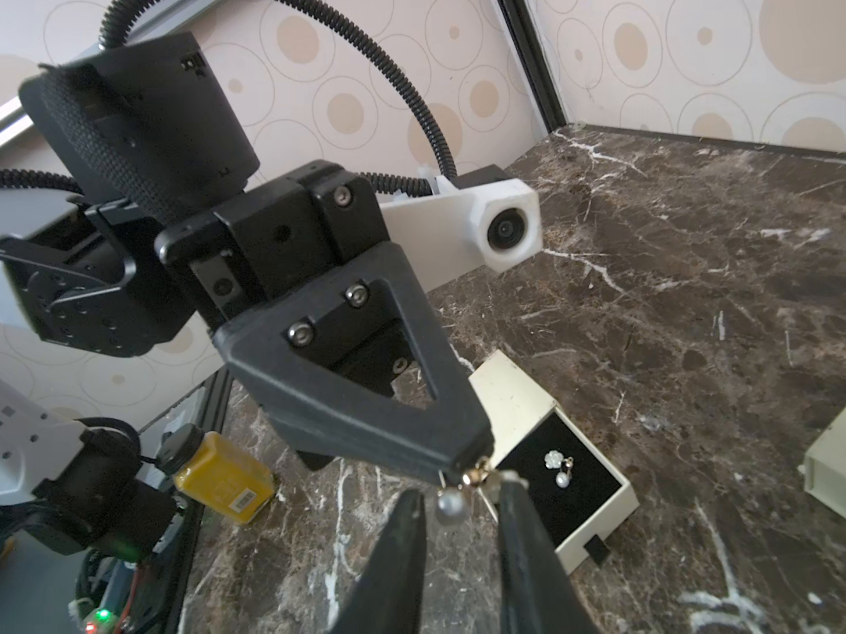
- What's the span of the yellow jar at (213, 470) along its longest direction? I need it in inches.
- 4.4 in.
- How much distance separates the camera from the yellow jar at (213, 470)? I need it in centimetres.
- 36.8 cm.
